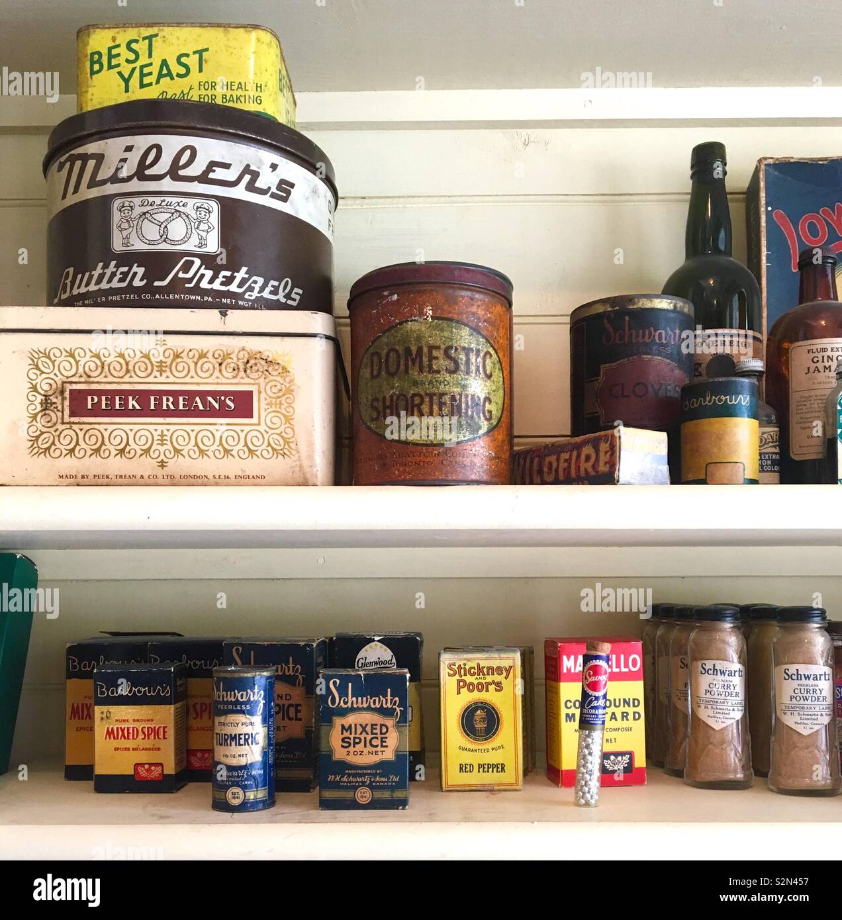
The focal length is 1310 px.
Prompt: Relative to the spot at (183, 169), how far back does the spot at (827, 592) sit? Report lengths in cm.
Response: About 18.4 centimeters

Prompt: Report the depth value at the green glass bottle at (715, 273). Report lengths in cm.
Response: About 90.7 centimeters

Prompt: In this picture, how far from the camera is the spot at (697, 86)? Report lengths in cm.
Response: About 100.2 centimeters

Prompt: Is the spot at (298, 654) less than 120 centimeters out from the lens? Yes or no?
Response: Yes

